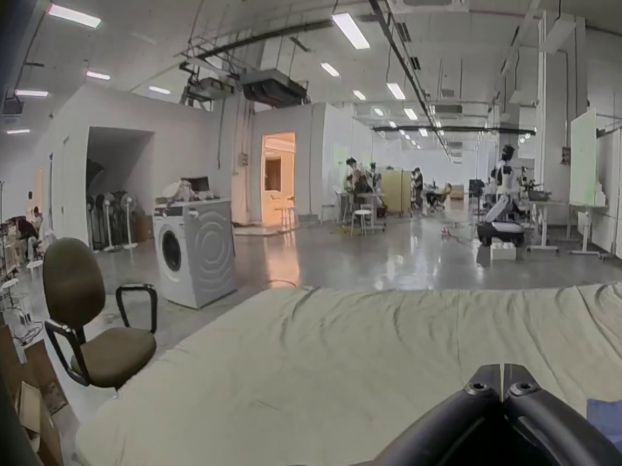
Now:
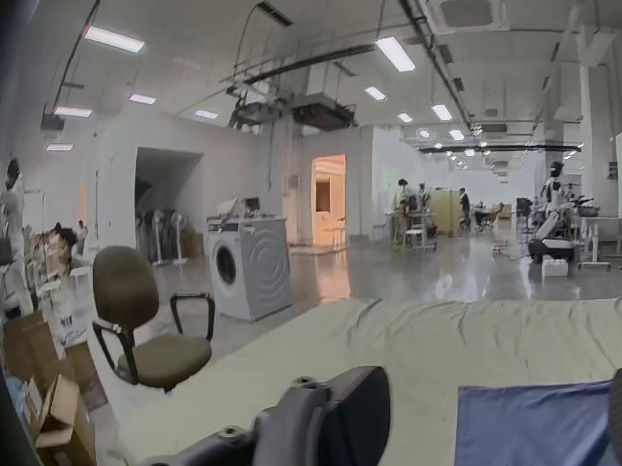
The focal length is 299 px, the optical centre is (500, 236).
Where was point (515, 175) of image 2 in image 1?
[469, 156]
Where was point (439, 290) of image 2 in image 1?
[389, 271]
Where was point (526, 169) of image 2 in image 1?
[480, 151]
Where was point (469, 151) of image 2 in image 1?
[422, 130]
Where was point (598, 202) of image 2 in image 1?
[549, 186]
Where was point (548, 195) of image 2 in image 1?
[498, 178]
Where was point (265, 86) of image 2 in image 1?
[218, 61]
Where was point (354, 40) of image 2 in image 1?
[310, 15]
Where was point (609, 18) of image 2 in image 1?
[573, 6]
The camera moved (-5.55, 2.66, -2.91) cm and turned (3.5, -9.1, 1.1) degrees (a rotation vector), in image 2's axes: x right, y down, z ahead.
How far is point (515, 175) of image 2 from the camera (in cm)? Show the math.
In image 1: (469, 156)
Lens distortion: small
Corrected for the turn = (469, 156) rotated by (-3.5, 9.1, -1.1) degrees = (515, 176)
Parallax in y = 176 - 175 = 1 px, too small to triangulate
Depth by eye: about 802.8 cm
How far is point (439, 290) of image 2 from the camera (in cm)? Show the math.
In image 1: (389, 271)
Lens distortion: small
Corrected for the turn = (389, 271) rotated by (-3.5, 9.1, -1.1) degrees = (441, 289)
Parallax in x = 441 - 439 = 2 px, too small to triangulate
Depth by eye: about 331.4 cm
